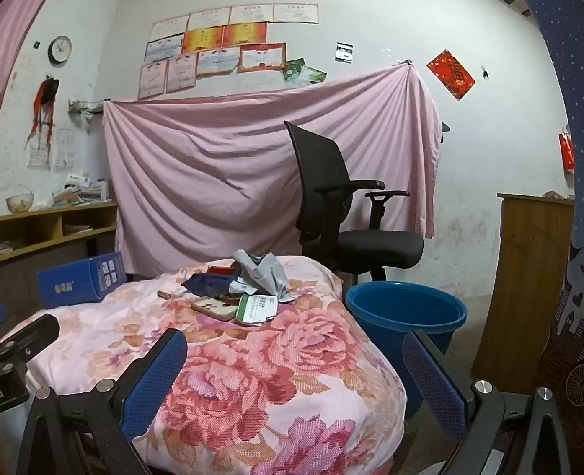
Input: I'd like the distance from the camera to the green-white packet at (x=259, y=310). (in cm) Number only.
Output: 31.8
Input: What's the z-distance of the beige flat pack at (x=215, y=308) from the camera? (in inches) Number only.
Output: 13.7
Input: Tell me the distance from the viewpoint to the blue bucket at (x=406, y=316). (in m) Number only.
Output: 0.583
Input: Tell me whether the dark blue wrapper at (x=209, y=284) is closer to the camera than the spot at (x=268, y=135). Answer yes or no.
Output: Yes
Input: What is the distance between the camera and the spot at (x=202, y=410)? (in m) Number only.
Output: 0.163
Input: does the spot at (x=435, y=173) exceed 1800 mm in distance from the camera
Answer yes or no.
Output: No
